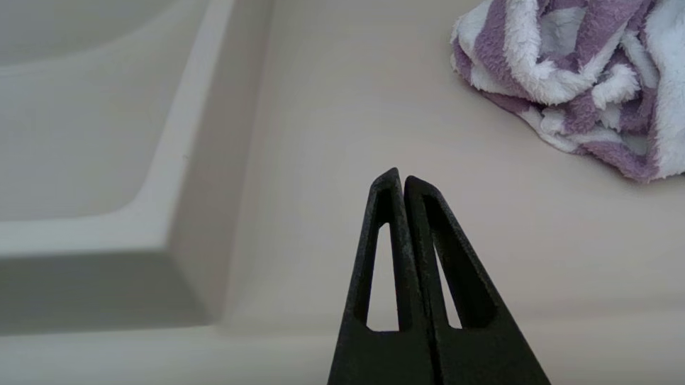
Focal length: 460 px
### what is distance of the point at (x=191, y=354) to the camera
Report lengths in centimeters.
18.6 centimeters

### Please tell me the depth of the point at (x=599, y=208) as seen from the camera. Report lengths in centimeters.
21.6 centimeters

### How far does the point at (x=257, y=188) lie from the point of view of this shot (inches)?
9.7 inches

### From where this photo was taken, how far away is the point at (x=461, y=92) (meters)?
0.281 meters

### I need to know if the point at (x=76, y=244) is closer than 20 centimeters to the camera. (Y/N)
Y

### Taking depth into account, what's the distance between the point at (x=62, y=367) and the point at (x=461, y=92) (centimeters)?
24.7 centimeters

